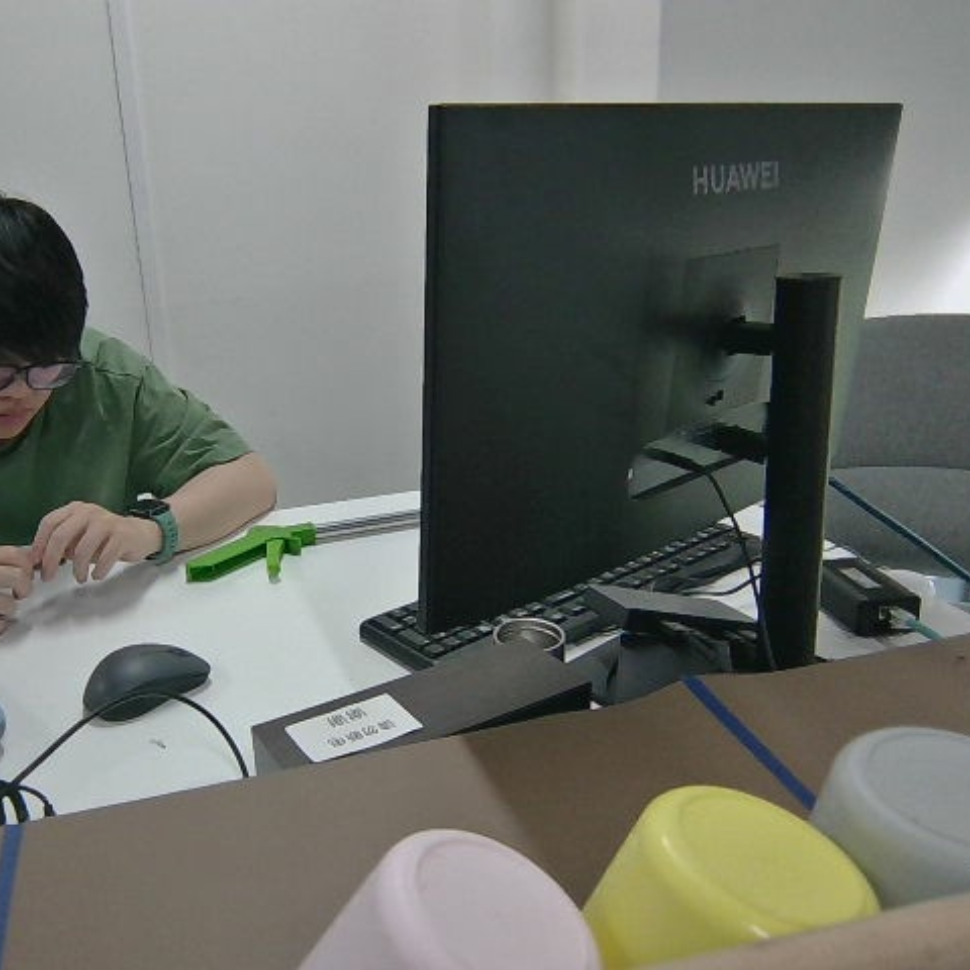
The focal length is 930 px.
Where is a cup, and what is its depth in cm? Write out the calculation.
Pixel: (716, 869)
Endpoints: (592, 892), (828, 840)
Span in pixels = √((828 - 592)² + (892 - 840)²) = 242 px
Physical span ≈ 6.0 cm
Depth = focal length · physical span / span in pixels = 930 · 6.0 / 242 = 23.1 cm
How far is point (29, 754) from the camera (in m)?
0.734
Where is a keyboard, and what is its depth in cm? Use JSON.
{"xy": [710, 554], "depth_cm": 97.1}
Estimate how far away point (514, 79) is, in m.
2.018
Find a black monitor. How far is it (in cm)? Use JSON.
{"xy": [647, 267], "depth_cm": 60.3}
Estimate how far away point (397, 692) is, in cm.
66.0
